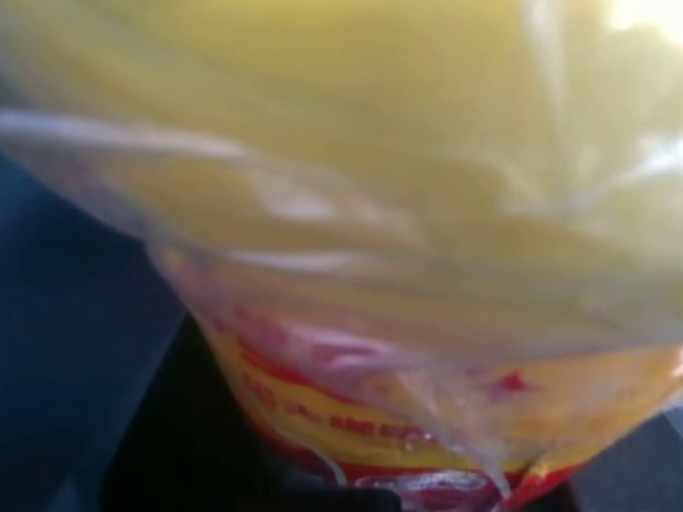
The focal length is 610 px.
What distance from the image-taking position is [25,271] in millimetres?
304

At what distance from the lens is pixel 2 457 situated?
0.255 m

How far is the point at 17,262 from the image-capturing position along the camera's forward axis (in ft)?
1.005

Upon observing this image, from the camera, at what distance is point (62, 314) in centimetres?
29.4

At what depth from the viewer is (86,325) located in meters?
0.292

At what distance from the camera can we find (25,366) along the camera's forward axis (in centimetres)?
27.8

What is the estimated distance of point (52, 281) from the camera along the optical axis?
30.3 cm

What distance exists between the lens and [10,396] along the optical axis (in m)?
0.269
